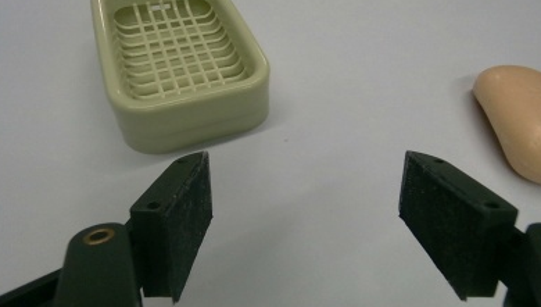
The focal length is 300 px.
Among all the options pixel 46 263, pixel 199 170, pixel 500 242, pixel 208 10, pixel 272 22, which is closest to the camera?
pixel 500 242

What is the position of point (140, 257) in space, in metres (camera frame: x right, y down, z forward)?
(-0.030, 0.024, 0.069)

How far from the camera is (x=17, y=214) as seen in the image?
14.0 cm

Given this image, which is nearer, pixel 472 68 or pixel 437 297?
pixel 437 297

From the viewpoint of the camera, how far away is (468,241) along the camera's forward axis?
0.232 ft

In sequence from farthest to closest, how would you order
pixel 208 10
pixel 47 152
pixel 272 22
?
pixel 272 22 > pixel 208 10 > pixel 47 152

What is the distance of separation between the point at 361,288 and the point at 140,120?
128mm

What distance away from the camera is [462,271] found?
2.85 inches

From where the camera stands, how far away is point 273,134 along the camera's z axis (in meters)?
0.18

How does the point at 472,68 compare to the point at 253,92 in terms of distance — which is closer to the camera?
the point at 253,92

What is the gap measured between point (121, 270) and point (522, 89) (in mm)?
232

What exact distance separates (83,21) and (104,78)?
0.11m

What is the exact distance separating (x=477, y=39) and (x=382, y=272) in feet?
0.77

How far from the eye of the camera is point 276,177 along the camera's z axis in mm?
162

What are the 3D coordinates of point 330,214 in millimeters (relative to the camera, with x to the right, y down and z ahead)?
(31, 31, 152)

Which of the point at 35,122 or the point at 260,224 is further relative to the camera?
the point at 35,122

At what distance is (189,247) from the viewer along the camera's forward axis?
0.264ft

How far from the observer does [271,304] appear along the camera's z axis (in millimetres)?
126

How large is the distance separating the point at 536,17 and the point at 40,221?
0.43 meters

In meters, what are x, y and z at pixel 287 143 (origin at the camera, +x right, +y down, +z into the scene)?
(0.010, -0.006, 0.176)

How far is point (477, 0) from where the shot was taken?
0.30 m

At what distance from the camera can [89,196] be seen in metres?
0.15

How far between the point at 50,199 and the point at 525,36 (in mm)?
379
